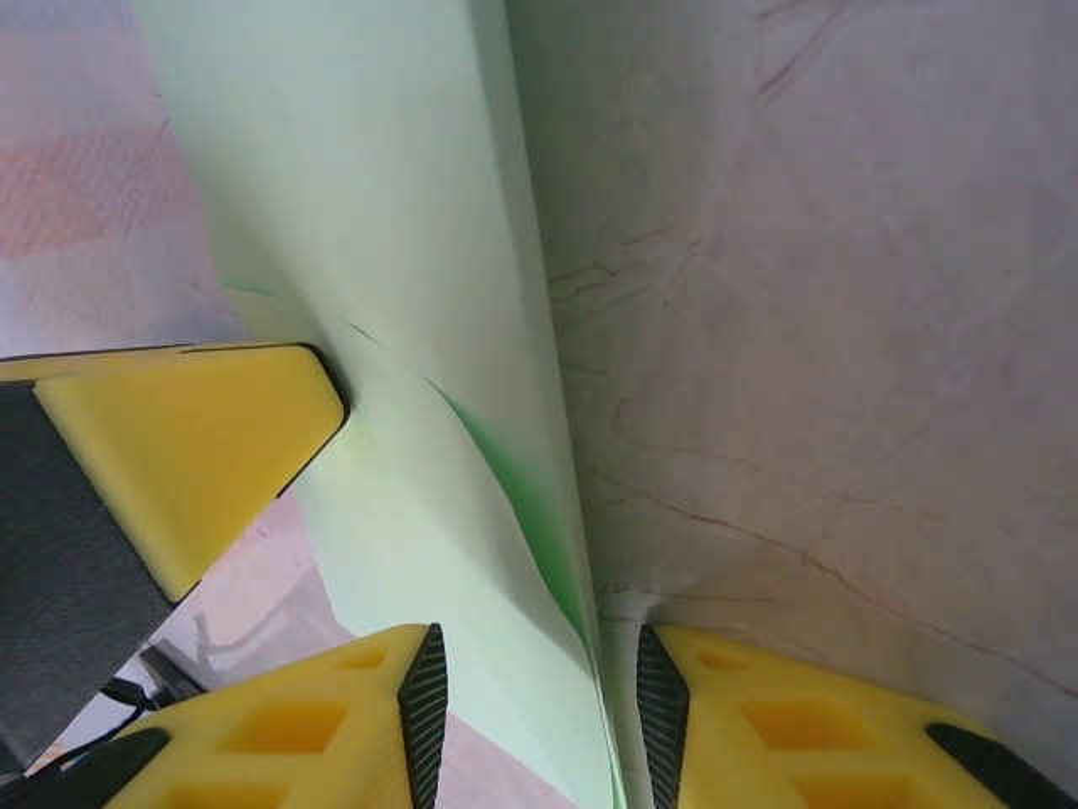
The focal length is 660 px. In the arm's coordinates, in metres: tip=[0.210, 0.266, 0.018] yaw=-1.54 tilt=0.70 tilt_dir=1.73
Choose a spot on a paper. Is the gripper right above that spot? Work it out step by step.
Paper: at (349, 133)
Going straight down, the gripper lands at: (574, 622)
Offset right in the picture ≈ -0.036 m
Offset up in the picture ≈ 0.065 m
Picture right, in the arm's axes = (cos(yaw), sin(yaw)) = (cos(-1.54), sin(-1.54)) = (0.031, -1.000)
Picture up, in the arm's axes = (-sin(yaw), cos(yaw)) = (1.000, 0.031)
Move = offset right × picture right + offset up × picture up = -0.036 × (0.031, -1.000) + 0.065 × (1.000, 0.031) = (0.064, 0.038) m
New position = tip + move = (0.210, 0.266) + (0.064, 0.038) = (0.274, 0.304) m
Length of the move = √(0.064² + 0.038²) = 0.074 m
Lined up (within 0.02 m)? 0.074 ≥ 0.02, so no
